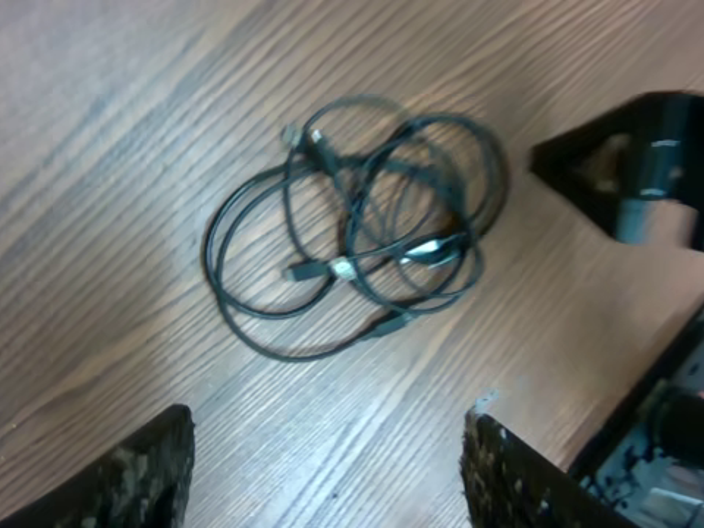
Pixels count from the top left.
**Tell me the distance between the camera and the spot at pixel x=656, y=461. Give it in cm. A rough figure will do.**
46 cm

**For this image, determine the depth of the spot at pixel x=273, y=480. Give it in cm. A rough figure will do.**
35 cm

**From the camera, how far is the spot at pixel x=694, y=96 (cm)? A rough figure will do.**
21 cm

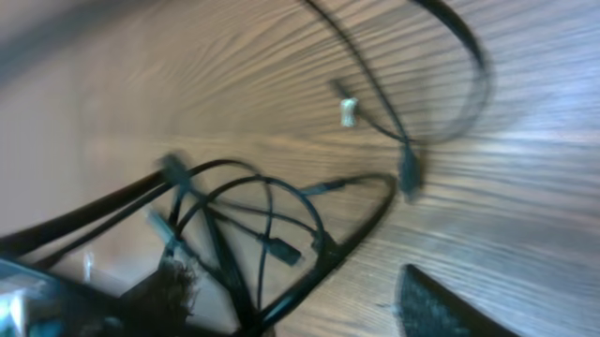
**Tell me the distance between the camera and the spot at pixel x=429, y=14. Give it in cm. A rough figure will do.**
21 cm

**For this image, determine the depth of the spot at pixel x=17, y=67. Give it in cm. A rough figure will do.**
75 cm

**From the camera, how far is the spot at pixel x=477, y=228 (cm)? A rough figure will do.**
20 cm

